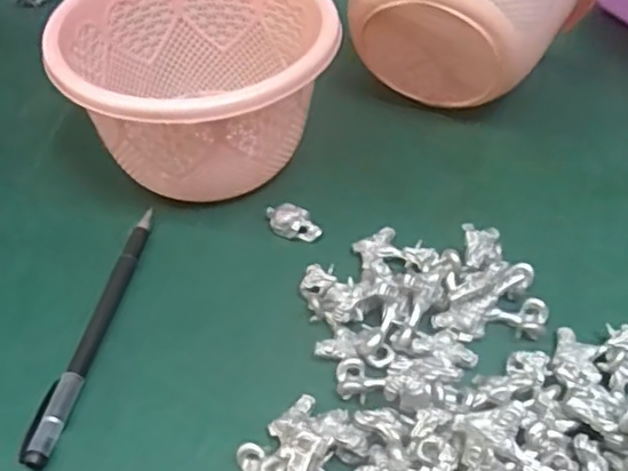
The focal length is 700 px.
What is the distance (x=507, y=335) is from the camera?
334mm

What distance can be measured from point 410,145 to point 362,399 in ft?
0.612

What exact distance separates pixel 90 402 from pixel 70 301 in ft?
0.201

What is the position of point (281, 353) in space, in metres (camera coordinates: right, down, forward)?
(-0.016, 0.057, 0.327)

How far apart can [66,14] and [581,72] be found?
0.322 metres

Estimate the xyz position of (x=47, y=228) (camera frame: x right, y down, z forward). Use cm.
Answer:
(-15.1, -0.3, 38.9)

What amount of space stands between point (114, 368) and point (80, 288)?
54mm

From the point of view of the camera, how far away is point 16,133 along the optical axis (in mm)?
447

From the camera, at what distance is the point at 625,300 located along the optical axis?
350 mm

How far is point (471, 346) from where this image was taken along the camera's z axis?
1.075ft

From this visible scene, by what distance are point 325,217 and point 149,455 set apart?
0.528ft

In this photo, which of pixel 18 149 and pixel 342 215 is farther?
pixel 18 149

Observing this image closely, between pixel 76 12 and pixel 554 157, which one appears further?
pixel 554 157

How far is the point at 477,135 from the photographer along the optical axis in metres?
0.440

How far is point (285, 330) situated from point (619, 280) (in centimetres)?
17.2

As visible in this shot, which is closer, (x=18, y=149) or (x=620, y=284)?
(x=620, y=284)

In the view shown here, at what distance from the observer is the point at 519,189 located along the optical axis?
405 millimetres

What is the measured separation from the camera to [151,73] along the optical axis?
445 mm

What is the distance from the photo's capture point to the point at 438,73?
1.369 feet

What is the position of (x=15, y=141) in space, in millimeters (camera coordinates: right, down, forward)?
(-191, -59, 443)

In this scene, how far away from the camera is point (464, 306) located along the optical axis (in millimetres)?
325
